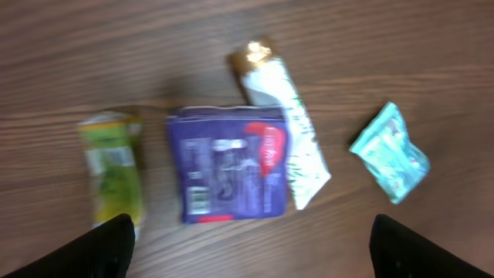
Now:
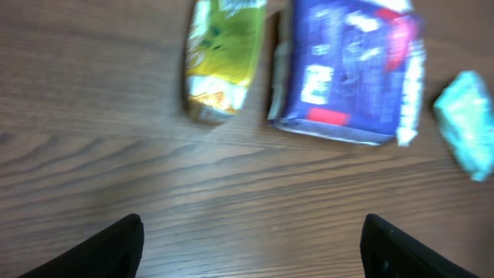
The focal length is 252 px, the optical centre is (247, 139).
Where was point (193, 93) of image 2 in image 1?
hidden
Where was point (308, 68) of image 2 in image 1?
[189, 189]
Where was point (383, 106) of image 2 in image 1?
[263, 201]
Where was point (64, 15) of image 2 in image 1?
out of view
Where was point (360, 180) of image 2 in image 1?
[277, 225]
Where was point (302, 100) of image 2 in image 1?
[190, 213]
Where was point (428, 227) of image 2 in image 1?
[347, 243]
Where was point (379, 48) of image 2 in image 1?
[251, 159]
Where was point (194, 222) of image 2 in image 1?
out of view
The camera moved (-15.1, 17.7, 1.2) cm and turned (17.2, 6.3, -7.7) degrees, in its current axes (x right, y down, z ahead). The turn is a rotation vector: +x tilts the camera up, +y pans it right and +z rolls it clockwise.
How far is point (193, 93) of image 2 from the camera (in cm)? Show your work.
Match in image 1: hidden, so can't triangulate
Depth by eye ≈ 18.4 cm
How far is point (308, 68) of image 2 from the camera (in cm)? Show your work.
Match in image 1: (189, 189)
Lens distortion: small
Without the rotation = (189, 189) rotated by (-17.2, -6.3, 7.7) degrees = (138, 267)
Disparity in y = 267 - 68 = 199 px
Pixels from centre = 267 - 139 = 128 px
Depth = (focal length × move down - pixels from centre × move ahead) / disparity = (252 × 17.7 - 128 × 1.2) / 199 = (4460.4 - 153.6) / 199 = 4306.8 / 199 = 21.6 cm
